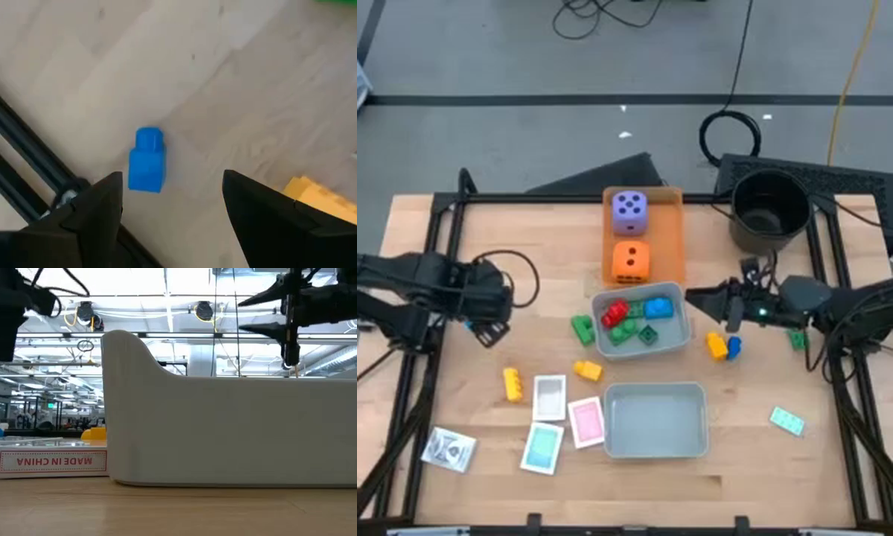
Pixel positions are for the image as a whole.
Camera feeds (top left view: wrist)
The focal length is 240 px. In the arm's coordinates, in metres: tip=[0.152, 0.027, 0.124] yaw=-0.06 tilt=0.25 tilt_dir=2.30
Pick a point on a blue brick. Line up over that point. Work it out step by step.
Blue brick: pixel (147, 161)
Where the gripper would land: (184, 132)
Error right in the picture ≈ -0.033 m
Error up in the picture ≈ -0.024 m
Picture right, in the arm's axes = (cos(yaw), sin(yaw)) = (cos(-0.06), sin(-0.06)) = (0.998, -0.060)
Picture up, in the arm's axes = (-sin(yaw), cos(yaw)) = (0.060, 0.998)
Move = error right × picture right + error up × picture up = -0.033 × (0.998, -0.060) + (-0.024) × (0.060, 0.998) = (-0.034, -0.022) m
Target = tip + move = (0.152, 0.027) + (-0.034, -0.022) = (0.118, 0.005) m
Length of the move = √((-0.034)² + (-0.022)²) = 0.040 m
Lined up already (within 0.02 m)? 0.040 ≥ 0.02, so no
